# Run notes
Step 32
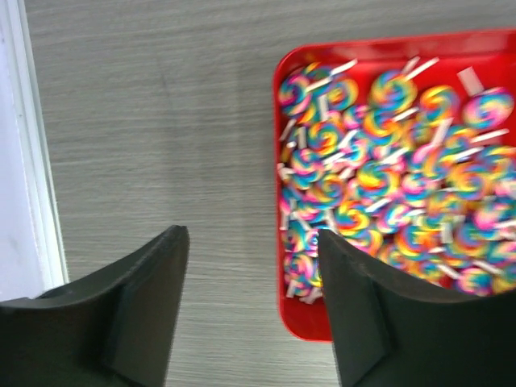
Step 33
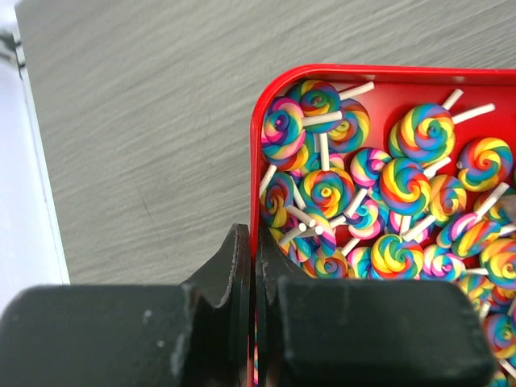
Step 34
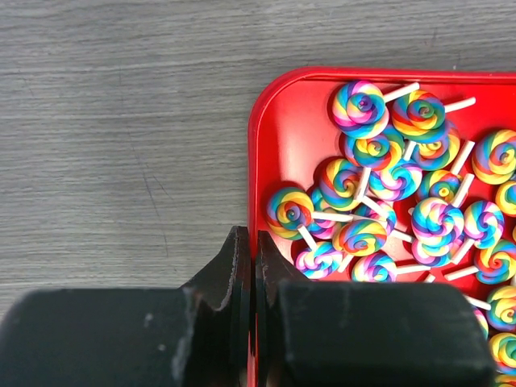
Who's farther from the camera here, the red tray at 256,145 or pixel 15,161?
Pixel 15,161
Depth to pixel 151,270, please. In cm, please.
19.1 centimeters
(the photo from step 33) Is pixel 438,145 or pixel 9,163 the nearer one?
Pixel 438,145
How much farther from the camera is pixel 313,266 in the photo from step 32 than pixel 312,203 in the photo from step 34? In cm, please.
7.6 centimeters
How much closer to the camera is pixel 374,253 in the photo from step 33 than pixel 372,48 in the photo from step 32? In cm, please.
2.6 centimeters
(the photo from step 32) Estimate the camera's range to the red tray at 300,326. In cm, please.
22.0 centimeters
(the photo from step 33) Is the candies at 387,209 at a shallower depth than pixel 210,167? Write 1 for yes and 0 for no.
1
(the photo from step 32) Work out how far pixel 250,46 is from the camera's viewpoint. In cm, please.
23.5 centimeters
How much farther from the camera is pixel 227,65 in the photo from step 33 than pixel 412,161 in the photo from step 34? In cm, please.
11.6 centimeters
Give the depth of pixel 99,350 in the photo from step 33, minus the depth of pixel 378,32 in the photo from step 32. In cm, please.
-19.1 centimeters
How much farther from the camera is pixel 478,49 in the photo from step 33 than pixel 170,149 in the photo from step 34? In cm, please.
3.8 centimeters
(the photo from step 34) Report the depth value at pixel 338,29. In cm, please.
15.3 centimeters
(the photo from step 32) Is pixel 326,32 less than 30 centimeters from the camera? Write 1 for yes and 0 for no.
1
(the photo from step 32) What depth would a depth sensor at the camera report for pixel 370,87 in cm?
22.0 centimeters
